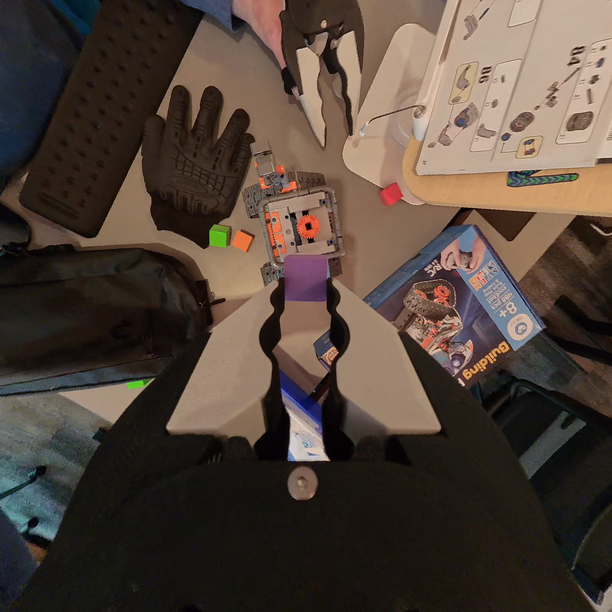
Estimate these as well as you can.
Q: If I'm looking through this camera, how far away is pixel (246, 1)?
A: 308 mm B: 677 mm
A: A: 308 mm
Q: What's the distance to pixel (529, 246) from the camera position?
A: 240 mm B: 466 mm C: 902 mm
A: B: 466 mm
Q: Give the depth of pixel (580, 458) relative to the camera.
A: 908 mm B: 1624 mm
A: A: 908 mm
